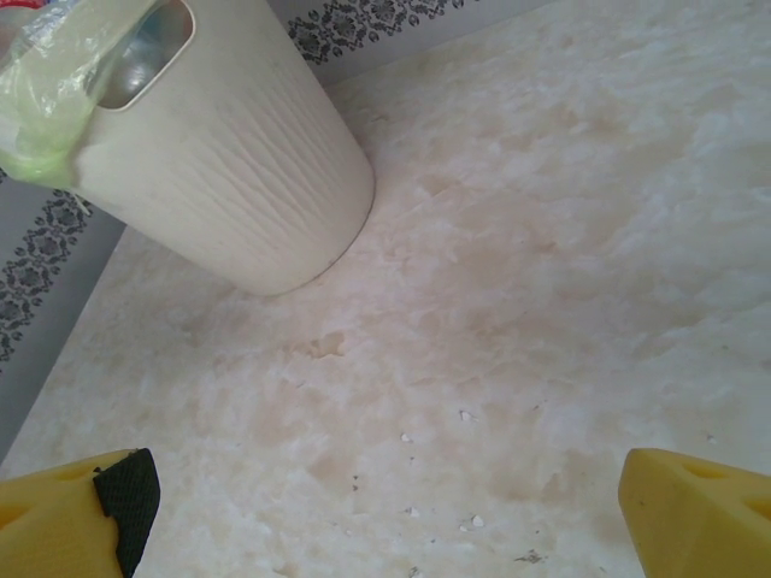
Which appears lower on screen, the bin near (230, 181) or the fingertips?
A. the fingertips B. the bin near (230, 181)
A

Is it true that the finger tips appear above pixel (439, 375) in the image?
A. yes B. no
B

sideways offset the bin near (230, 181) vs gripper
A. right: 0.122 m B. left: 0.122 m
B

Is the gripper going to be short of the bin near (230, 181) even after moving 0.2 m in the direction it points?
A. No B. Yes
B

